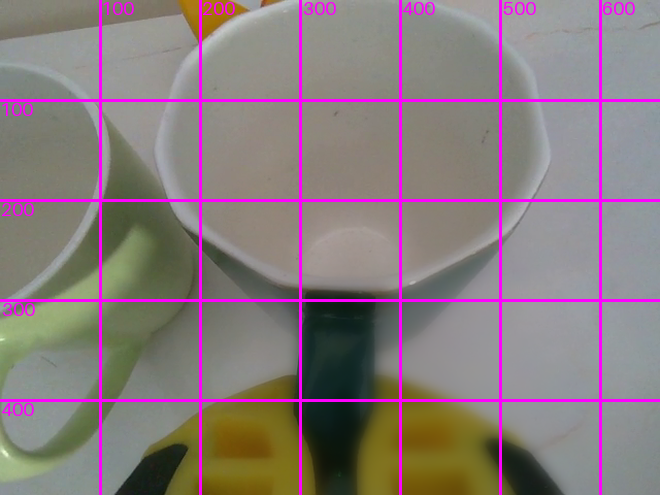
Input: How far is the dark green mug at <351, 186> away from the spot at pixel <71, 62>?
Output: Straight-line distance, the dark green mug at <351, 186> to the spot at pixel <71, 62>: 21.5 centimetres.
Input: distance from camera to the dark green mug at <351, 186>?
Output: The range from the camera to the dark green mug at <351, 186> is 15.4 centimetres.
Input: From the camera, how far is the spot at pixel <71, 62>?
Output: The range from the camera to the spot at pixel <71, 62> is 25.0 centimetres.
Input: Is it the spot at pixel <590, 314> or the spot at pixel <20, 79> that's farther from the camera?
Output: Comparing the spot at pixel <20, 79> and the spot at pixel <590, 314>, the more distant object is the spot at pixel <590, 314>.
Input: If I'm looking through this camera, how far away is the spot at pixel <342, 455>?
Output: The camera sees the spot at pixel <342, 455> at a depth of 6.5 centimetres.
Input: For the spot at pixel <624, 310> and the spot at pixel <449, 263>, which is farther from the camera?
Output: When the spot at pixel <624, 310> and the spot at pixel <449, 263> are compared by camera distance, the farther is the spot at pixel <624, 310>.
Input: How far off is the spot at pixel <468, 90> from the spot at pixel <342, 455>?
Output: The distance of the spot at pixel <342, 455> from the spot at pixel <468, 90> is about 8.7 centimetres.
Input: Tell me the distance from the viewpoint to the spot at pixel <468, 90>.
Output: The depth of the spot at pixel <468, 90> is 10.1 centimetres.
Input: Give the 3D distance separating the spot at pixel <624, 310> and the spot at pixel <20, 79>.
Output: The distance from the spot at pixel <624, 310> to the spot at pixel <20, 79> is 26.0 centimetres.
